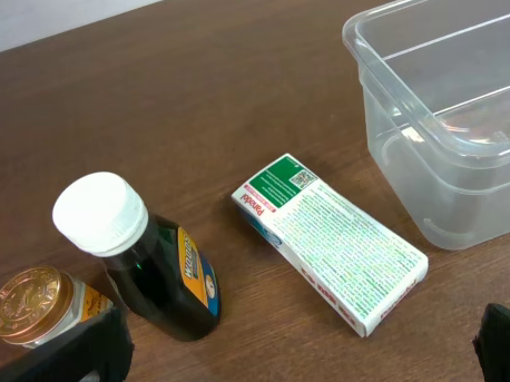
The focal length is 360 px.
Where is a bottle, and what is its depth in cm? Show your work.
Position in the image: (162, 274)
Edges: (112, 283), (176, 225)
Apparent size = √((176 − 112)² + (283 − 225)²) = 86 px
Physical size ≈ 4.0 cm
Depth = focal length × physical size ÷ apparent size = 360 × 4.0 ÷ 86 = 16.7 cm
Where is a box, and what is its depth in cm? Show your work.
Position in the image: (356, 262)
Edges: (296, 268), (358, 209)
Apparent size = √((358 − 296)² + (268 − 209)²) = 86 px
Physical size ≈ 5.1 cm
Depth = focal length × physical size ÷ apparent size = 360 × 5.1 ÷ 86 = 21.3 cm
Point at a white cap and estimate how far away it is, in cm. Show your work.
Position in the image: (99, 207)
Edges: (71, 185), (132, 245)
Apparent size = √((132 − 71)² + (245 − 185)²) = 86 px
Physical size ≈ 3.5 cm
Depth = focal length × physical size ÷ apparent size = 360 × 3.5 ÷ 86 = 14.7 cm
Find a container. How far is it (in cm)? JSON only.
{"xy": [45, 301], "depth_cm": 18.3}
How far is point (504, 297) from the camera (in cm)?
20.2
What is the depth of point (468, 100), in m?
0.30
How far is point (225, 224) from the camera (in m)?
0.26
